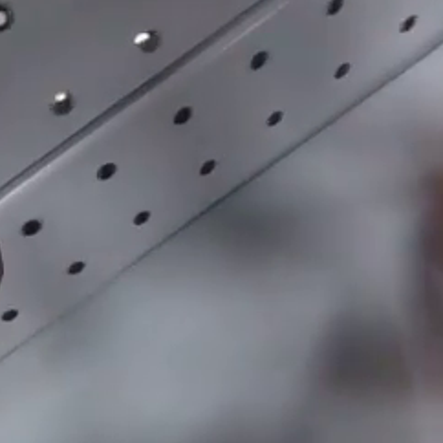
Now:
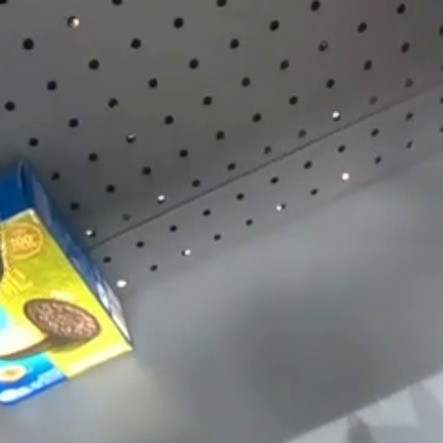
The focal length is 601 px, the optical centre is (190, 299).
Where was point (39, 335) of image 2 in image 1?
out of view
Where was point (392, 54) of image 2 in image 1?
out of view
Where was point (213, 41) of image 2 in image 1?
out of view
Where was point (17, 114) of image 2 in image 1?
out of view
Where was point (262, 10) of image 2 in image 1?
out of view
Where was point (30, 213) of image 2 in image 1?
out of view
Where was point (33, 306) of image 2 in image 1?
out of view
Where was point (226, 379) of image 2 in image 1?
out of view
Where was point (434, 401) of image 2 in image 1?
out of view
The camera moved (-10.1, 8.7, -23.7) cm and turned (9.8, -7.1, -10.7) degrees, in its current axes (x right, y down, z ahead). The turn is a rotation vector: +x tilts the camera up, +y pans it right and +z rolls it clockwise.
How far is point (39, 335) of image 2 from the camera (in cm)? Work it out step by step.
In image 1: out of view, so can't triangulate
Depth ≈ 38.8 cm
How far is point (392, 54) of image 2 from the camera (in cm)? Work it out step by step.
In image 1: out of view, so can't triangulate
Depth ≈ 37.7 cm
